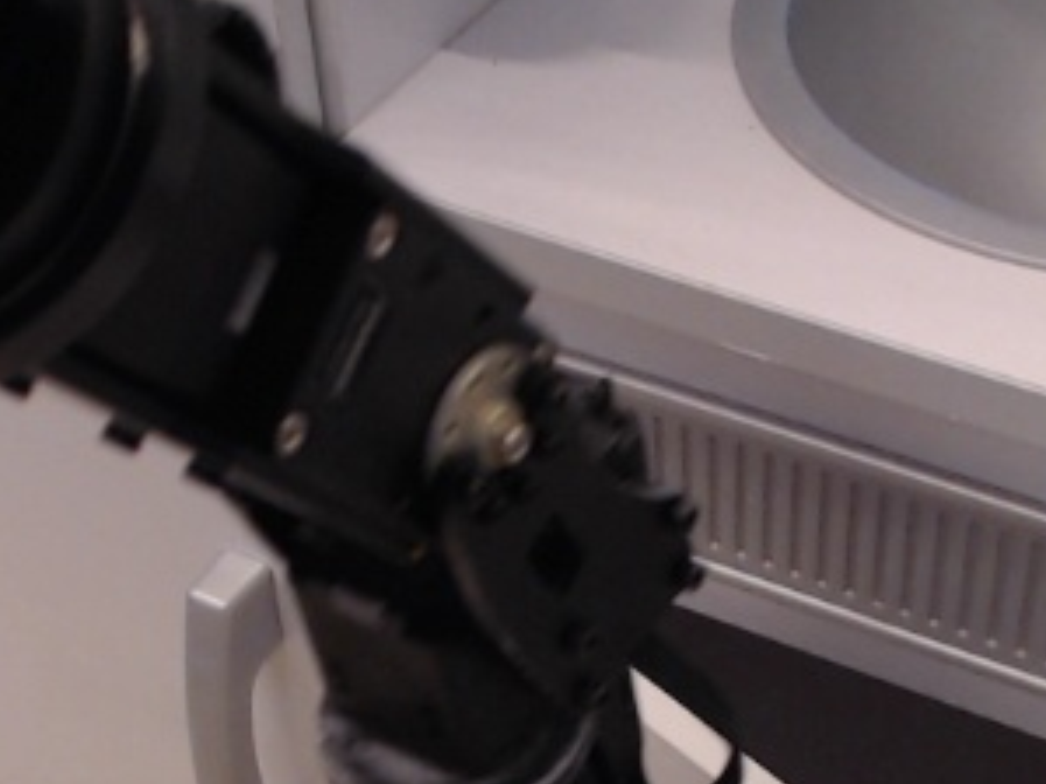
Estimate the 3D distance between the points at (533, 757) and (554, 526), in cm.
4.2
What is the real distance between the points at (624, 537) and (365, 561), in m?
0.034
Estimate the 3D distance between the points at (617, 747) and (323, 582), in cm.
7.9
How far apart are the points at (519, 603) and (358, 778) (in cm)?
4.8
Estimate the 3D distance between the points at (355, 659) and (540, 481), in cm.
4.5
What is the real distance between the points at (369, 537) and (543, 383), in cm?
4.3
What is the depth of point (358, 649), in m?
0.282
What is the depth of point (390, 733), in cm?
29.4
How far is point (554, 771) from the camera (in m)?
0.294
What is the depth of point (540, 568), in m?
0.279
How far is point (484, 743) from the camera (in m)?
0.285
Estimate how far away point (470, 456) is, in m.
0.240
